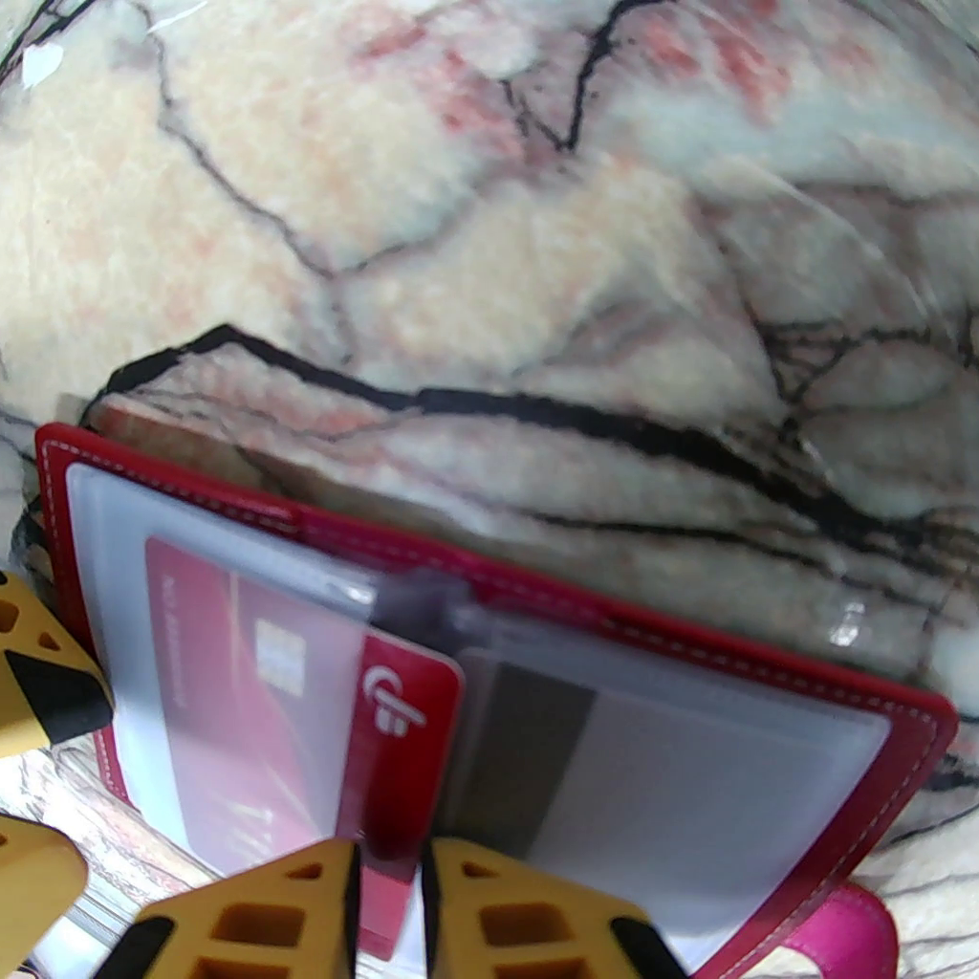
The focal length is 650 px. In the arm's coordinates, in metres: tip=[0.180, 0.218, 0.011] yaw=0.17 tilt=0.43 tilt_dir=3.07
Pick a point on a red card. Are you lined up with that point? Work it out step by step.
Red card: at (408, 744)
Spot straight below the gripper: (411, 813)
Offset right in the image ≈ 0.000 m
Offset up in the image ≈ 0.016 m
Image right, in the arm's axes = (cos(yaw), sin(yaw)) = (cos(0.17), sin(0.17)) = (0.986, 0.169)
Image up, in the arm's axes = (-sin(yaw), cos(yaw)) = (-0.169, 0.986)
Move = offset right * image right + offset up * image up = 0.000 * (0.986, 0.169) + 0.016 * (-0.169, 0.986) = (-0.003, 0.016) m
New position = tip + move = (0.180, 0.218) + (-0.003, 0.016) = (0.177, 0.234) m
Length of the move = sqrt((-0.003)^2 + 0.016^2) = 0.016 m
Lined up (within 0.02 m)? 0.016 < 0.02, so yes
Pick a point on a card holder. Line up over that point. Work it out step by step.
Card holder: at (609, 625)
Spot straight below the gripper: (411, 813)
Offset right in the image ≈ 0.024 m
Offset up in the image ≈ 0.037 m
Image right, in the arm's axes = (cos(yaw), sin(yaw)) = (cos(0.17), sin(0.17)) = (0.986, 0.169)
Image up, in the arm's axes = (-sin(yaw), cos(yaw)) = (-0.169, 0.986)
Move = offset right * image right + offset up * image up = 0.024 * (0.986, 0.169) + 0.037 * (-0.169, 0.986) = (0.017, 0.041) m
New position = tip + move = (0.180, 0.218) + (0.017, 0.041) = (0.197, 0.259) m
Length of the move = sqrt(0.017^2 + 0.041^2) = 0.044 m
Lined up before the move (within 0.02 m)? 0.044 >= 0.02, so no
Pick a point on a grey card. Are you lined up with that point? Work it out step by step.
Grey card: at (686, 793)
Spot straight below the gripper: (411, 813)
Offset right in the image ≈ 0.039 m
Offset up in the image ≈ 0.016 m
Image right, in the arm's axes = (cos(yaw), sin(yaw)) = (cos(0.17), sin(0.17)) = (0.986, 0.169)
Image up, in the arm's axes = (-sin(yaw), cos(yaw)) = (-0.169, 0.986)
Move = offset right * image right + offset up * image up = 0.039 * (0.986, 0.169) + 0.016 * (-0.169, 0.986) = (0.036, 0.022) m
New position = tip + move = (0.180, 0.218) + (0.036, 0.022) = (0.216, 0.240) m
Length of the move = sqrt(0.036^2 + 0.022^2) = 0.042 m
Lined up (within 0.02 m)? 0.042 >= 0.02, so no
